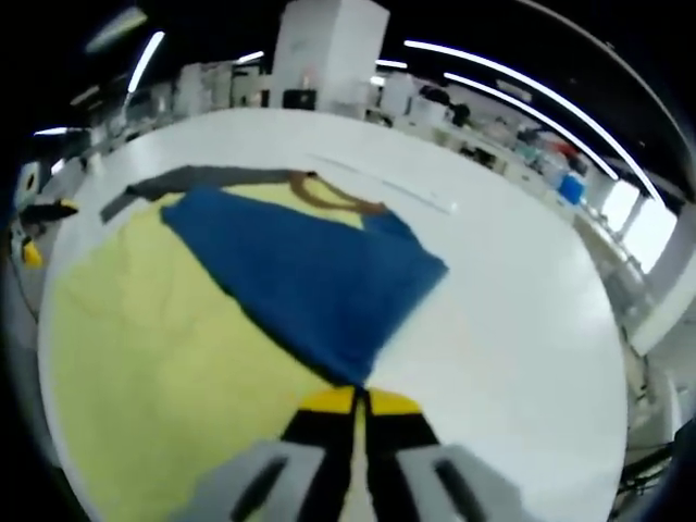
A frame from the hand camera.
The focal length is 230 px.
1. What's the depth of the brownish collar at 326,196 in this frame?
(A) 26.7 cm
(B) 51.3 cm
A
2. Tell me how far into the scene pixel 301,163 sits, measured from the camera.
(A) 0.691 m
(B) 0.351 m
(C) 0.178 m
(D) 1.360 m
B
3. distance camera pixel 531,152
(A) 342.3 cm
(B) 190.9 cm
A
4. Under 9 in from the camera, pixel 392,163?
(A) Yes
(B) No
B
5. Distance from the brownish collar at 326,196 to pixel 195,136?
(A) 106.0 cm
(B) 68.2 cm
B
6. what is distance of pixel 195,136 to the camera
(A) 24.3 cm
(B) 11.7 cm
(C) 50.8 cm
C
